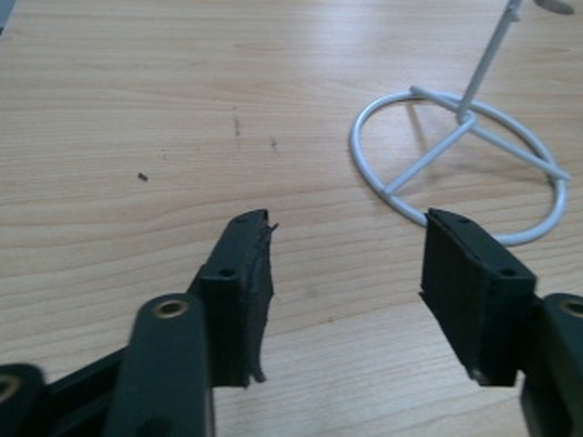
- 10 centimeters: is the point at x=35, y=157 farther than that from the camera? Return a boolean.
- true
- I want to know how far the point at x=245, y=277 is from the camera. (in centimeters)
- around 7.5 centimeters
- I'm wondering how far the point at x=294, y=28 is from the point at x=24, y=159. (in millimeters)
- around 235 millimeters
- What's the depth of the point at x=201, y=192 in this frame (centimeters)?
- around 21.2 centimeters
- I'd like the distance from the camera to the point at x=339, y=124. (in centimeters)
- around 26.0 centimeters
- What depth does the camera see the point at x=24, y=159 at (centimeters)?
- around 21.5 centimeters
